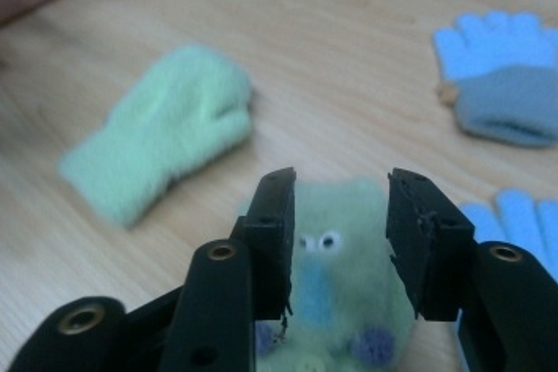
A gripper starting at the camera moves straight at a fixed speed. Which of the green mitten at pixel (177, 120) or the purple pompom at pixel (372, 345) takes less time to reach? the purple pompom
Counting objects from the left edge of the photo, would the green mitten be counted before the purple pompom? yes
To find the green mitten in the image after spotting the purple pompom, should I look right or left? left
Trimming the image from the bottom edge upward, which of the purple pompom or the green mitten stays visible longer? the green mitten
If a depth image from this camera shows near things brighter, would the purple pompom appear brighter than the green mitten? yes
